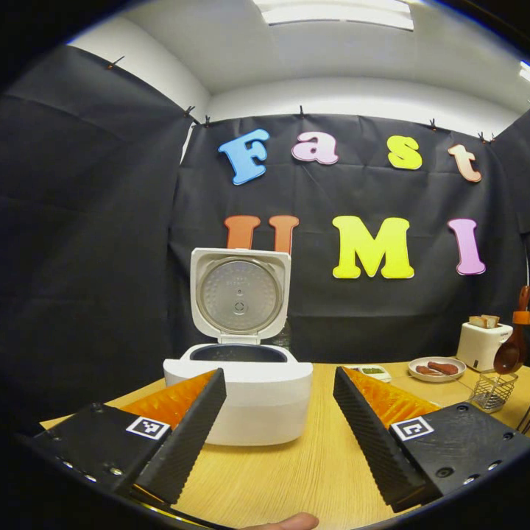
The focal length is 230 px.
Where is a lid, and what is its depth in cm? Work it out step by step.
Location: (240, 277)
Endpoints: (191, 294), (287, 297)
Apparent span = sqrt((287 - 191)^2 + (297 - 294)^2) = 96 px
Actual span: about 22.1 cm
Depth = focal length * actual span / apparent span = 230 * 22.1 / 96 = 52.9 cm
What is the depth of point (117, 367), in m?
0.59
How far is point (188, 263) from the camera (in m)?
0.91
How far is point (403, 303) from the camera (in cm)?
83.4
